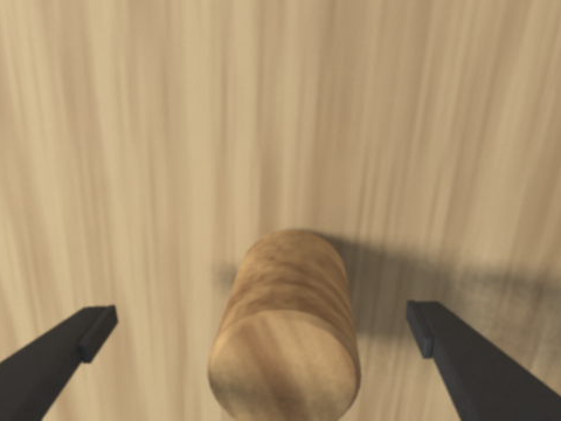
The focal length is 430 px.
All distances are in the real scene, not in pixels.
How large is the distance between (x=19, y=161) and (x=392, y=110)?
112mm

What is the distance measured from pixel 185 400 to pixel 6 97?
116 millimetres

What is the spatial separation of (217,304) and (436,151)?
3.33 inches

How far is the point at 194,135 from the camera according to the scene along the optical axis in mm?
127

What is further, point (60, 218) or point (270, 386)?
point (60, 218)

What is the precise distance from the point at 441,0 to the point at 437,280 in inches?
3.21

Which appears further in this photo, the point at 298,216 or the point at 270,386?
the point at 298,216

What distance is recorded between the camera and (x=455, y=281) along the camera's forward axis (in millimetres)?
137

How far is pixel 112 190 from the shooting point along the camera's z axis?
134mm

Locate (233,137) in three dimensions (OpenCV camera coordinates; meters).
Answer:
(-0.014, -0.021, 0.126)

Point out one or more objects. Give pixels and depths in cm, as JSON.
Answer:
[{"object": "cylinder", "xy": [286, 335], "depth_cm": 9.1}]

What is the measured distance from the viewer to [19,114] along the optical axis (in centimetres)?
12.8

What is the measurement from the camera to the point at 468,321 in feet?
0.464

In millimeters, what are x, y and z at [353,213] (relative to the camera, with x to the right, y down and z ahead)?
(22, 1, 132)

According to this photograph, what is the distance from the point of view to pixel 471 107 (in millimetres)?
119

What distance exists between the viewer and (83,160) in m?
0.132

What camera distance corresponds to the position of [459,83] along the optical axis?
117 millimetres
